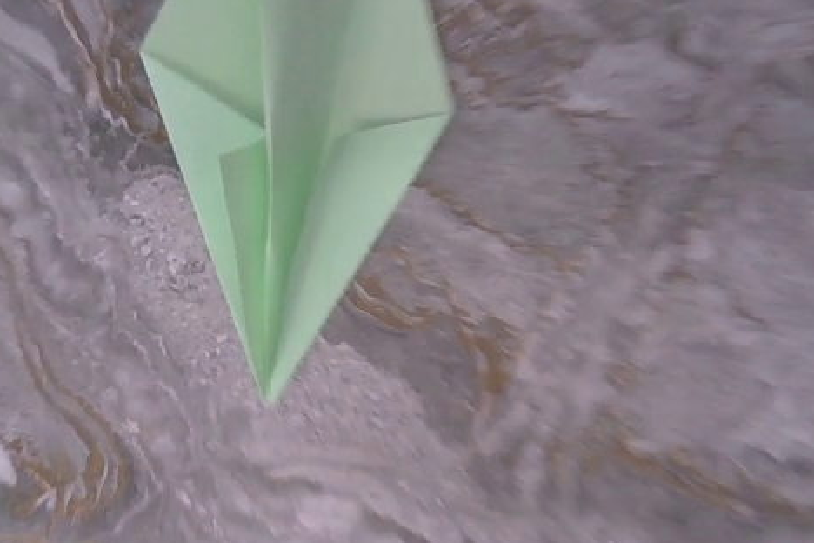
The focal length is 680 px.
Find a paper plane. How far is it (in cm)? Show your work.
Location: (291, 133)
Edges: (188, 187), (452, 94)
Apparent span = sqrt((452 - 188)^2 + (187 - 94)^2) = 280 px
Real span: about 11.0 cm
Distance from the camera = focal length * real span / apparent span = 680 * 11.0 / 280 = 26.7 cm
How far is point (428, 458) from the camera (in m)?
0.263
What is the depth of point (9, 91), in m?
0.266
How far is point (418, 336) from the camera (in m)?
0.264
